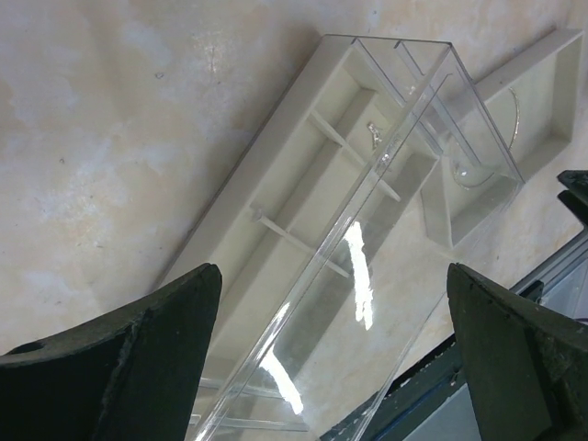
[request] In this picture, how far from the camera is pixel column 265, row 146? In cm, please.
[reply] 25.2 cm
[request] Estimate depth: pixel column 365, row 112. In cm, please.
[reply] 29.5 cm
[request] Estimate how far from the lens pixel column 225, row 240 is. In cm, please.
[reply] 25.4 cm
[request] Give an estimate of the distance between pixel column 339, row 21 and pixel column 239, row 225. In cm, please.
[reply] 15.0 cm
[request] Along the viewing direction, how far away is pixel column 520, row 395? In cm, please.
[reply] 8.5 cm
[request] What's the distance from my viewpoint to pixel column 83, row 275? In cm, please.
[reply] 23.2 cm
